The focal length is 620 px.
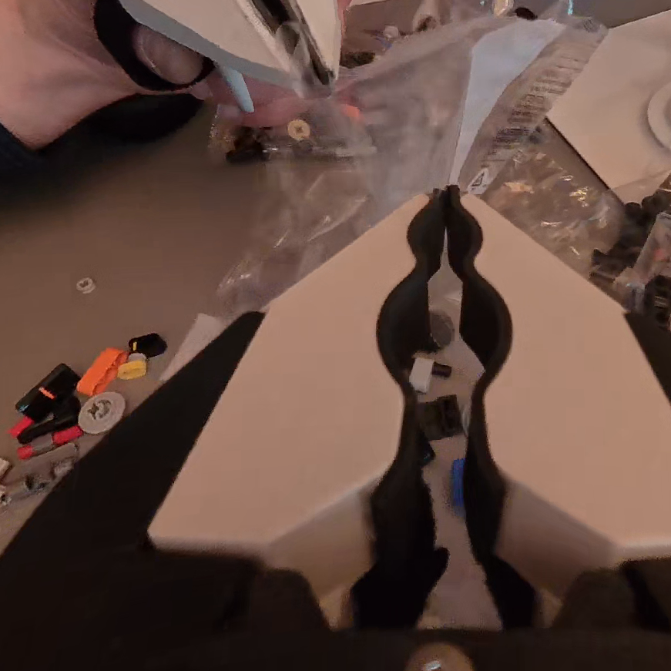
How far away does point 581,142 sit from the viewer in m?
0.324

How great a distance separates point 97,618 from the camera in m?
0.066

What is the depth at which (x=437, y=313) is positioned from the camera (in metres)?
0.284

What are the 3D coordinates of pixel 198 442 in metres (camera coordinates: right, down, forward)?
(-0.015, 0.012, 0.080)

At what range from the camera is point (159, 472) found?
0.256 ft

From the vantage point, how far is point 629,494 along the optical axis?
0.066m

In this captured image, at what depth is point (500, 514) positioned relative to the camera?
73 mm

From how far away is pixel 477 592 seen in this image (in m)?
0.227

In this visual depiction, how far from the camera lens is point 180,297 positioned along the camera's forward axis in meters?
0.324

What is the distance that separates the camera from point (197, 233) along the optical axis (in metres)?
0.344

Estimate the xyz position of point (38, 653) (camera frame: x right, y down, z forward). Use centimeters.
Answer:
(-2.4, 2.7, 6.4)
